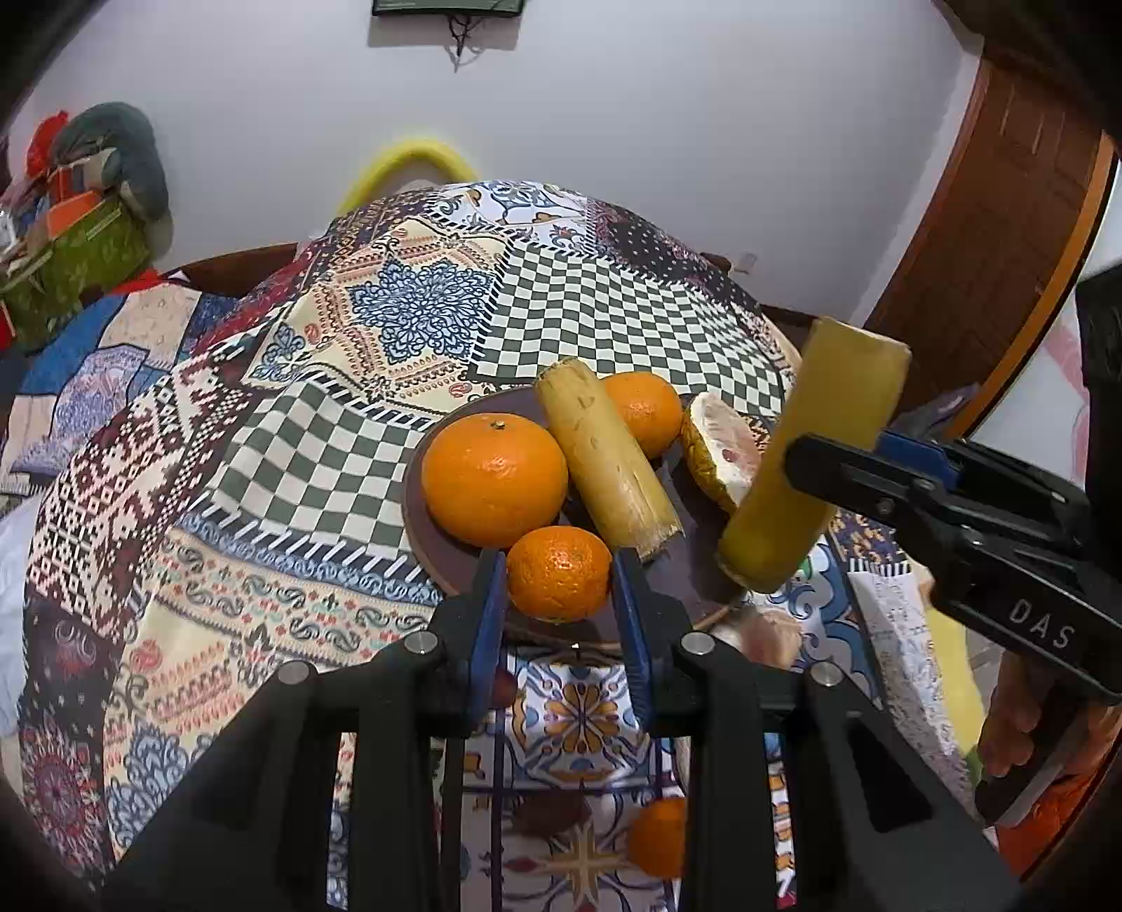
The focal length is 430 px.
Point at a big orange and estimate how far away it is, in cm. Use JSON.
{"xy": [492, 473], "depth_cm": 17.5}
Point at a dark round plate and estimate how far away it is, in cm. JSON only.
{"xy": [687, 571], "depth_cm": 19.8}
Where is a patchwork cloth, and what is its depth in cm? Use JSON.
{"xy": [219, 537], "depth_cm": 15.4}
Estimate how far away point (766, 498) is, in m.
0.141
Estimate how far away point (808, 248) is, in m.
1.493
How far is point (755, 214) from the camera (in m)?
1.344
